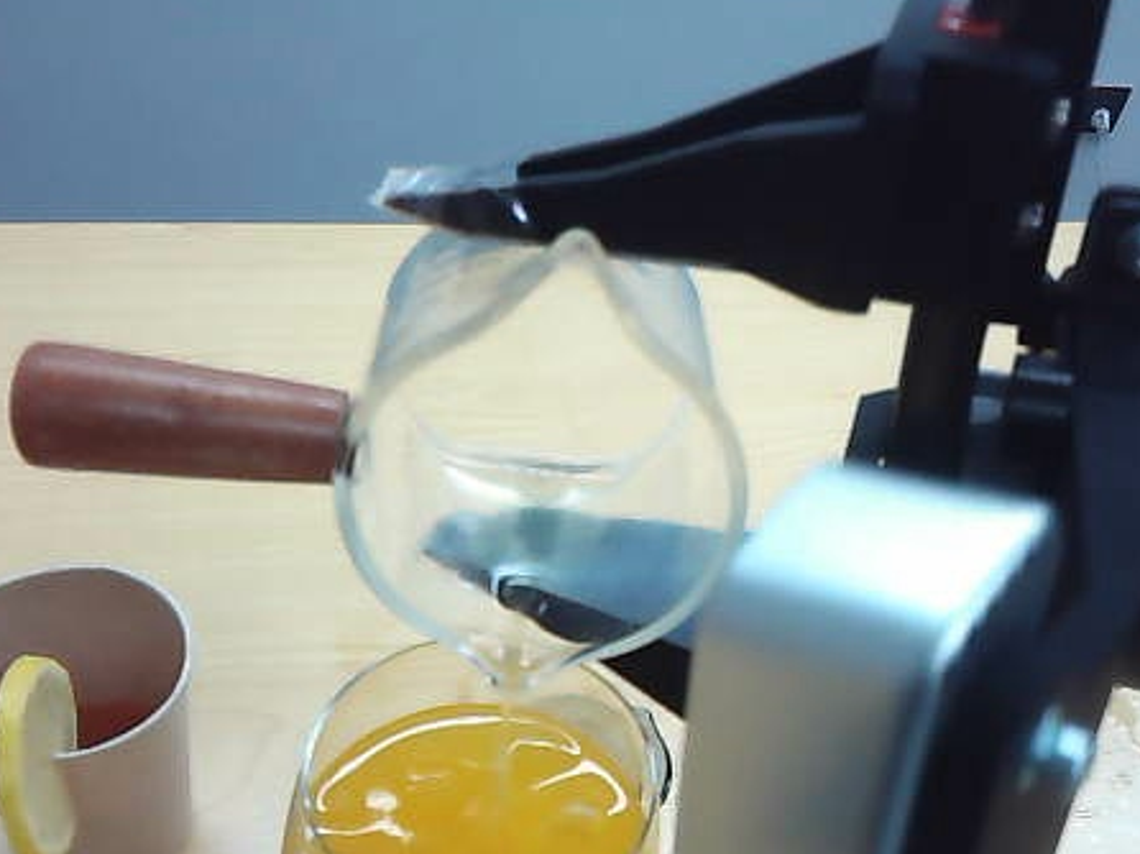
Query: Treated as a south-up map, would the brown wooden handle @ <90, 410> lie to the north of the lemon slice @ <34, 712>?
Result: No
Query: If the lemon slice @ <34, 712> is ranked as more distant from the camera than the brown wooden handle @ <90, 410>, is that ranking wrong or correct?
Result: Correct
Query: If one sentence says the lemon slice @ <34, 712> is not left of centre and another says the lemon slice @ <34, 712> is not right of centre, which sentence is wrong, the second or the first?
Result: The first
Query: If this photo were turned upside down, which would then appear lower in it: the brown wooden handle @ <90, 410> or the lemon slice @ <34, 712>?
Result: The brown wooden handle
